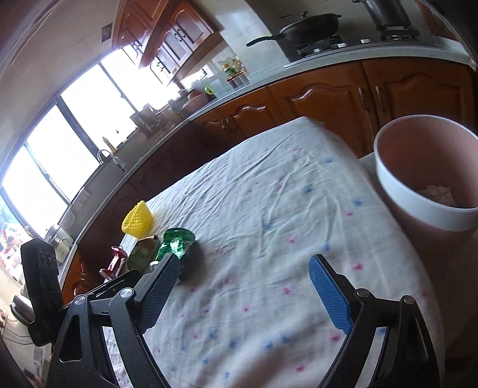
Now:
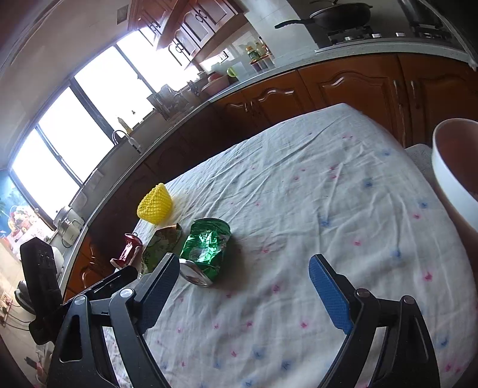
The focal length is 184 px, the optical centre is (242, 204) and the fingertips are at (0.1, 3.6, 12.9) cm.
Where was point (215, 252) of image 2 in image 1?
[180, 255]
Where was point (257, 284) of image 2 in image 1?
[212, 279]
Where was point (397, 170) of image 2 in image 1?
[337, 175]
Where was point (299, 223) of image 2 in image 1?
[247, 228]
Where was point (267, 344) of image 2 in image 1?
[219, 326]
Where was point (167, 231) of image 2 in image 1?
[146, 241]
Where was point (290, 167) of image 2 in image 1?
[246, 181]
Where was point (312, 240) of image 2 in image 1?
[255, 240]
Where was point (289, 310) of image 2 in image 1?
[236, 298]
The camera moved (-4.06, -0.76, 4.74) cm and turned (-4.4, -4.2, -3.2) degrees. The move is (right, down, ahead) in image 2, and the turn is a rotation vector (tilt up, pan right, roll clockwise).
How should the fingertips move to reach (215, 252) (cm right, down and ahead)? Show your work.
In image 1: (180, 255)
Lens distortion: too large to triangulate
Depth by eye ~ 20.8 cm
Right of the camera ~ -3.2 cm
Down from the camera ~ 5.5 cm
Offset = (right, down, depth) - fingertips = (-3.2, 5.5, 20.8) - (0.1, 3.6, 12.9) = (-3.3, 1.9, 7.9) cm
Between the fingers? no
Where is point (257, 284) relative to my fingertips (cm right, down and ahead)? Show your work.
In image 1: (212, 279)
Lens distortion: too large to triangulate
Depth by eye ~ 17.7 cm
Right of the camera ~ 1.5 cm
Down from the camera ~ 8.2 cm
Offset = (right, down, depth) - fingertips = (1.5, 8.2, 17.7) - (0.1, 3.6, 12.9) = (1.4, 4.6, 4.8) cm
Between the fingers? no
